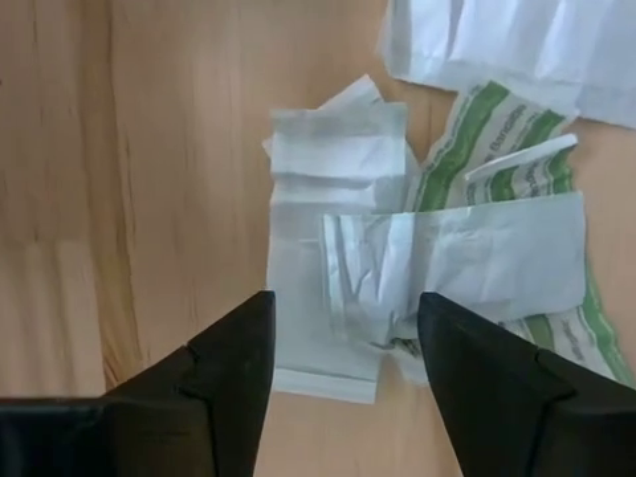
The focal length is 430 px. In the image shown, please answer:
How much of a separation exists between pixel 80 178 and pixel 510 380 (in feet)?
0.375

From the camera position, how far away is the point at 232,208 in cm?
12.0

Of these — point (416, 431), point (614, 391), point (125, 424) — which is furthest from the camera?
point (416, 431)

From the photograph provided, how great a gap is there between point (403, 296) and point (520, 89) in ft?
0.210

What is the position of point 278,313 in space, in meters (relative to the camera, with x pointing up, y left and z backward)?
(-0.020, 0.011, -0.116)

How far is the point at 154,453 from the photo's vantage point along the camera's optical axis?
0.040 m

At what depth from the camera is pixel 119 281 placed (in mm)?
122

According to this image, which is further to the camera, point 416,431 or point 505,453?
point 416,431

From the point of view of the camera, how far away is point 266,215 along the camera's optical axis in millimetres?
120

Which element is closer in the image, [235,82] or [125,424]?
[125,424]

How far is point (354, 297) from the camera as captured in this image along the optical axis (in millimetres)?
114

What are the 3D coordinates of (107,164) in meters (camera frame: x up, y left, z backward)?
(0.020, 0.058, -0.116)

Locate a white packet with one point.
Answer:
(339,298)

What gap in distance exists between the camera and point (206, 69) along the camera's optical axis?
11.4cm

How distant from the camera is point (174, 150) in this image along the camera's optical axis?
0.383 ft

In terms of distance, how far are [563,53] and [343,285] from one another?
8.6 cm

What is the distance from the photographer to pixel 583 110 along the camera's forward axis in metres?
0.120

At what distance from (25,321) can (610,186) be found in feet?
0.576
